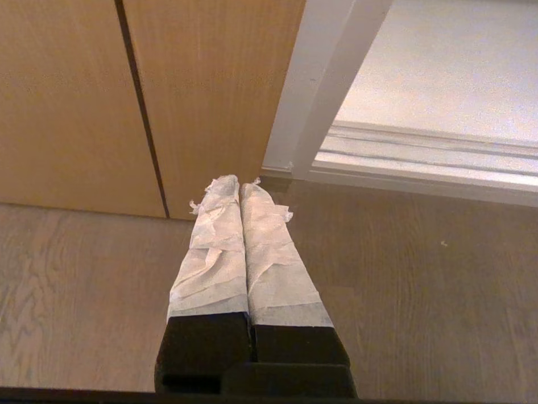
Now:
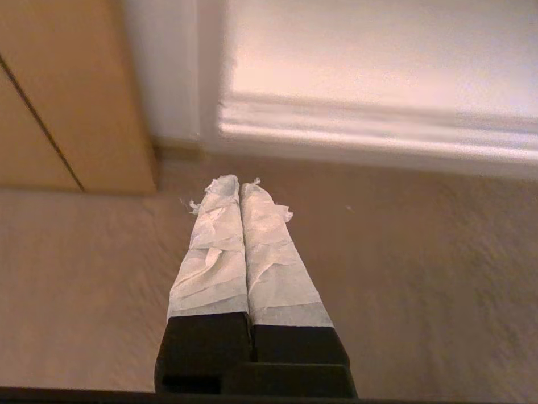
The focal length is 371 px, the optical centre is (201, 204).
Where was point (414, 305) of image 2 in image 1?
[521, 350]
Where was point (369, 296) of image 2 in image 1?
[472, 338]
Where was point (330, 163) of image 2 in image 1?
[420, 193]
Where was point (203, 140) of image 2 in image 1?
[295, 169]
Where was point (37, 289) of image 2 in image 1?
[126, 321]
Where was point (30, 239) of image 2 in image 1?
[115, 268]
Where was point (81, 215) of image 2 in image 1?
[166, 243]
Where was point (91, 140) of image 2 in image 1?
[202, 175]
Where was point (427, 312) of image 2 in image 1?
[536, 359]
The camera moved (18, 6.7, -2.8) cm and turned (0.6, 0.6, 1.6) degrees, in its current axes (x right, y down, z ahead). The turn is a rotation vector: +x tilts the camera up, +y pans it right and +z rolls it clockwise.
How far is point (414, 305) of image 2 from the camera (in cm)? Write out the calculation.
Match in image 1: (521, 350)
Lens distortion: small
With the camera's turn undone = (521, 350) rotated by (-0.6, -0.6, -1.6) degrees = (520, 344)
Parallax in x = 520 - 414 = 106 px
Pixels from centre = 520 - 201 = 319 px
Depth = (focal length × move right - pixels from centre × move ahead) / parallax = (371 × 18 - 319 × (-2.8)) / 106 = (6678 - (-893.2)) / 106 = 7571.2 / 106 = 71.4 cm
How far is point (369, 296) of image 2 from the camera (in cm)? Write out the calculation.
Match in image 1: (472, 338)
Lens distortion: small
With the camera's turn undone = (472, 338) rotated by (-0.6, -0.6, -1.6) degrees = (471, 334)
Parallax in x = 471 - 369 = 102 px
Pixels from centre = 471 - 201 = 270 px
Depth = (focal length × move right - pixels from centre × move ahead) / parallax = (371 × 18 - 270 × (-2.8)) / 102 = (6678 - (-756)) / 102 = 7434 / 102 = 72.9 cm
